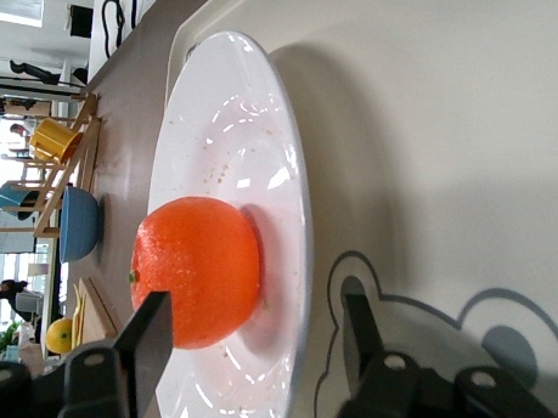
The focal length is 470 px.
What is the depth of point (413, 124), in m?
0.158
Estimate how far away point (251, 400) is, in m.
0.216
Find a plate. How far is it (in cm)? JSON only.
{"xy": [229, 143], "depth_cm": 27.2}
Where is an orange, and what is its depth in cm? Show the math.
Position in the image: (196, 250)
Opposite edges: (195, 197), (195, 348)
Size in pixels = 348 - 197 = 151 px
Physical size ≈ 7.0 cm
Depth = focal length * physical size / size in pixels = 470 * 7.0 / 151 = 21.8 cm
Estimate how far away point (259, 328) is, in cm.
22.8
